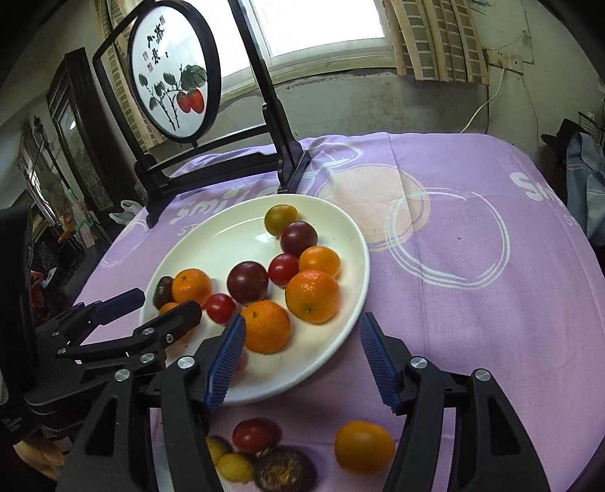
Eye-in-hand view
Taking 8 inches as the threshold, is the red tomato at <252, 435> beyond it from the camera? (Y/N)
N
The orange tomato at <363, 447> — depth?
Its depth is about 4.0 inches.
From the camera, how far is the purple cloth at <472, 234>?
Roughly 7.9 inches.
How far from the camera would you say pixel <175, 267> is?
I'd estimate 11.0 inches.
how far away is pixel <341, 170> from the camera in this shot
Maybe 13.6 inches.
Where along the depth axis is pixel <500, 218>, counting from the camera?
7.8 inches.
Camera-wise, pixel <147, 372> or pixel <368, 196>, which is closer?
Pixel <147, 372>, it seems.
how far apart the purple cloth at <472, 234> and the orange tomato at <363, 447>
Roughly 8.8 inches.
